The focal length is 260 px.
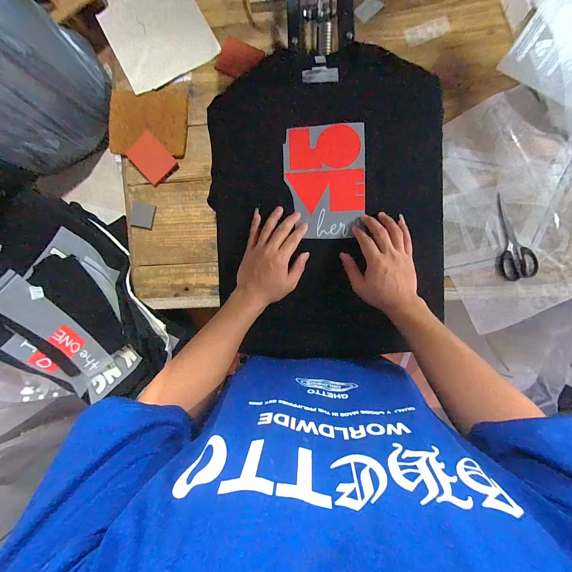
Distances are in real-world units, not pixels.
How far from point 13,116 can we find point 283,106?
1.834ft

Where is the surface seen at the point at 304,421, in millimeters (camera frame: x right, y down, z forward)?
(19, 139, 271)

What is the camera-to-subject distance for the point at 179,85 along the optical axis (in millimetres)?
609

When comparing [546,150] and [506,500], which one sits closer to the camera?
[506,500]

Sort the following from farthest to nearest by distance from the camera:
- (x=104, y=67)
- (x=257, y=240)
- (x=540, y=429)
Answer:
(x=104, y=67) > (x=257, y=240) > (x=540, y=429)

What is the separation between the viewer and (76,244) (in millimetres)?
676

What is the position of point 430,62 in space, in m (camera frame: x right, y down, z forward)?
(0.317, -0.493, 0.583)

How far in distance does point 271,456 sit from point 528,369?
38.45 inches

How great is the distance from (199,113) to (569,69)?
72.2 cm

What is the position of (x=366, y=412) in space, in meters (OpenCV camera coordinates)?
(0.088, 0.139, 0.291)

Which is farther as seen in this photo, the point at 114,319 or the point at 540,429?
the point at 114,319

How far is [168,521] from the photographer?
0.569ft

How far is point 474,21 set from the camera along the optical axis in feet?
1.90

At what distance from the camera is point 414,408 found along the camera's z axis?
0.28m

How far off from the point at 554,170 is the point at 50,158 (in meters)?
1.17

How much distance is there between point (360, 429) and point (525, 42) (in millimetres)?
722

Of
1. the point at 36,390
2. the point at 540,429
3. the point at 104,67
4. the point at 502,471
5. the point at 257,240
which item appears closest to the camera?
the point at 502,471

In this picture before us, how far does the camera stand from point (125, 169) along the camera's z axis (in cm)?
62.7

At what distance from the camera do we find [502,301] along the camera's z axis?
586mm

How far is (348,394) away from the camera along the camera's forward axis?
1.090 ft

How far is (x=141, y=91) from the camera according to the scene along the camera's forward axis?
24.00 inches

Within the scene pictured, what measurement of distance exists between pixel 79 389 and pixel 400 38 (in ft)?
3.85

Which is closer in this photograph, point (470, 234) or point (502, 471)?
point (502, 471)
